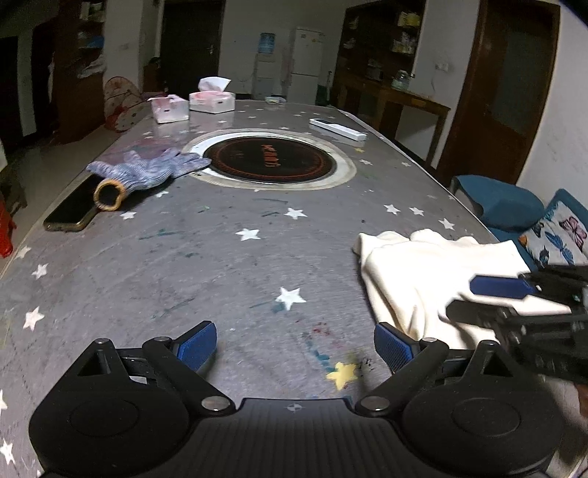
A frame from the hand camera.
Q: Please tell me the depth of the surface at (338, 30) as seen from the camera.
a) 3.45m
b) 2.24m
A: a
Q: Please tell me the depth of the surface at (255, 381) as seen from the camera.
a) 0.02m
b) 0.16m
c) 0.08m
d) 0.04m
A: b
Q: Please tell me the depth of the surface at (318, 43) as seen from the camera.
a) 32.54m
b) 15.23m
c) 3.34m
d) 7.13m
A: c
